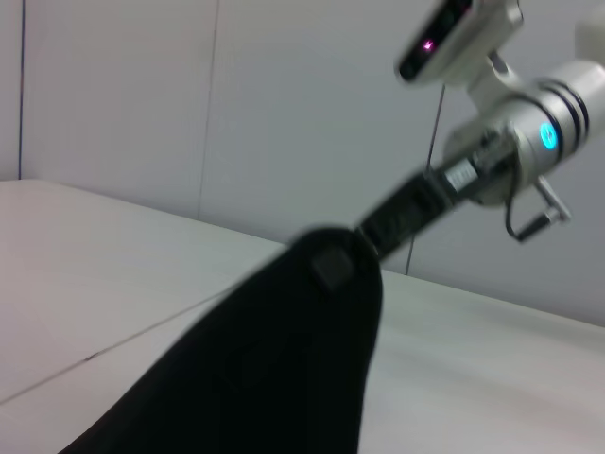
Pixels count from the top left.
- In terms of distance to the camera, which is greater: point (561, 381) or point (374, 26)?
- Point (374, 26) lies farther out.
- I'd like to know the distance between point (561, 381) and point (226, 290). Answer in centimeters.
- Estimated: 38.2 cm.
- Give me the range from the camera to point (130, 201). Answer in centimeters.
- That's 105.7 cm.
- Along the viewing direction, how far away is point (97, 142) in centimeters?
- Roughly 105.7 cm from the viewpoint.
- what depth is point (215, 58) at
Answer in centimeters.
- Roughly 94.3 cm.
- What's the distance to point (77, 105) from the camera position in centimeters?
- It's about 105.5 cm away.
